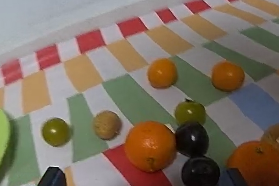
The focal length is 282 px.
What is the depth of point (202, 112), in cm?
24.8
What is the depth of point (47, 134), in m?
0.26
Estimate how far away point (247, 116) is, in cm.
25.6
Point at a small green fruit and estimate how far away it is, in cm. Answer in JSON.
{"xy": [56, 132], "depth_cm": 26.3}
